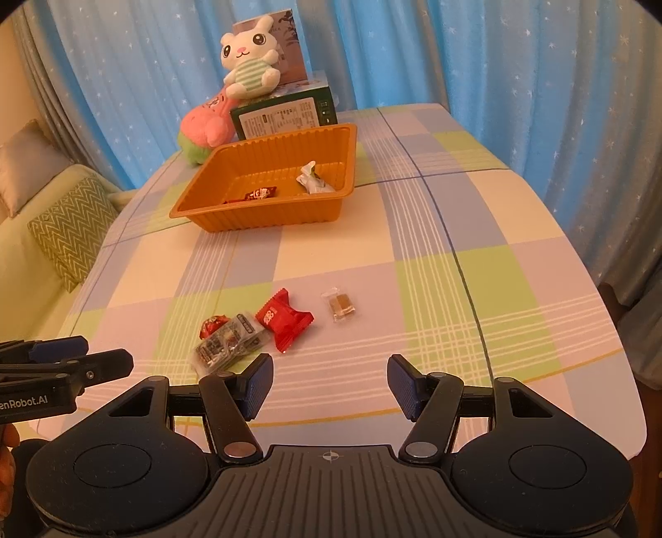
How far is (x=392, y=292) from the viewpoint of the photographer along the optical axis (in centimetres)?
32.4

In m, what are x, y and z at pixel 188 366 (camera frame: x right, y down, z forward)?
(-0.156, 0.088, 0.310)

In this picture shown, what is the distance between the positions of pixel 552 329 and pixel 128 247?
0.665 m

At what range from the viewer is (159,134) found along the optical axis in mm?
1032

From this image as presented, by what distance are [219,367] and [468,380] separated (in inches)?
9.21

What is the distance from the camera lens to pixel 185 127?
0.602 metres

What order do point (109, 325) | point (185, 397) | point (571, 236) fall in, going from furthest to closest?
point (571, 236) → point (109, 325) → point (185, 397)

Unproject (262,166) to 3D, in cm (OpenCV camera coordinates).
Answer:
(-12.4, -22.2, 53.5)

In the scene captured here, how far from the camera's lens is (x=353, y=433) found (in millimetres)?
237

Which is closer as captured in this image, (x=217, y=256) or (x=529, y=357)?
(x=529, y=357)

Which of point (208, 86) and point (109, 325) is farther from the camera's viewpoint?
point (208, 86)

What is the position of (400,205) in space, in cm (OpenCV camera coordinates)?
(9.8, -11.2, 41.8)

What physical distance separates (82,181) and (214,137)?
3.225 ft

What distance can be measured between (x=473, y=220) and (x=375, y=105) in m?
0.633

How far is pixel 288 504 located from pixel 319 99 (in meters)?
0.612

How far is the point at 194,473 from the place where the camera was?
0.155 ft

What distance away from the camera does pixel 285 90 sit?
1.753ft

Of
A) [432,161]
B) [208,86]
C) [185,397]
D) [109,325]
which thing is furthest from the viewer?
[208,86]

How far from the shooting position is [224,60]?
487 mm

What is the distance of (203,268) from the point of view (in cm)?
41.1

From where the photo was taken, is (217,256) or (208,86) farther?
(208,86)

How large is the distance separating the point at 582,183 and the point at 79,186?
6.532 feet

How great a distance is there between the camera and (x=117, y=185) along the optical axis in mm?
1259
